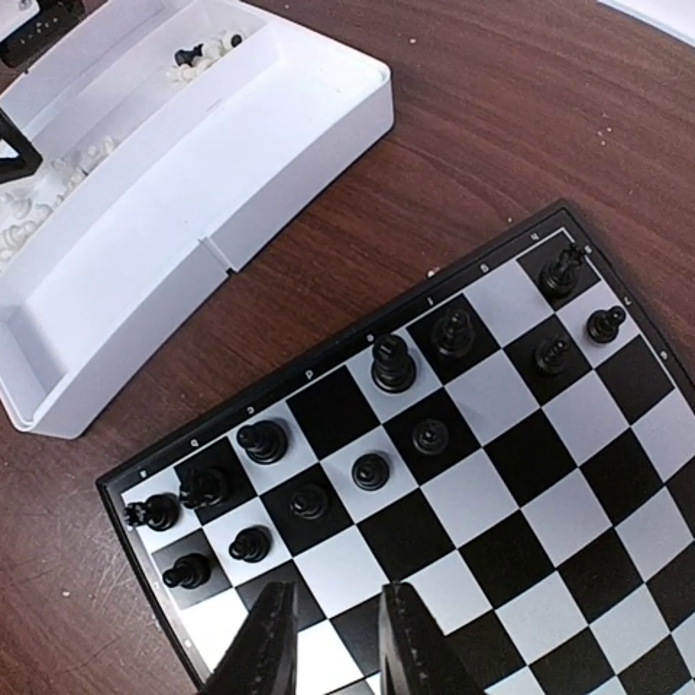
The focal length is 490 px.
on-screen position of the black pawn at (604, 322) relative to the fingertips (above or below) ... above
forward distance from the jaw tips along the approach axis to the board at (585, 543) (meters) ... 0.068
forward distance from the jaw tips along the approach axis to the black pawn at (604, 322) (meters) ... 0.119
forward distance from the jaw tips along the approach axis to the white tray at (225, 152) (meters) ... 0.242
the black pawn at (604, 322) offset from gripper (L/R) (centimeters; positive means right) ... 11.9
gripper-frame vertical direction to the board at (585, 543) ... down
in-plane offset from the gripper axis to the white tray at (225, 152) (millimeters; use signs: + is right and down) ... -67, -82
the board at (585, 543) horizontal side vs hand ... right
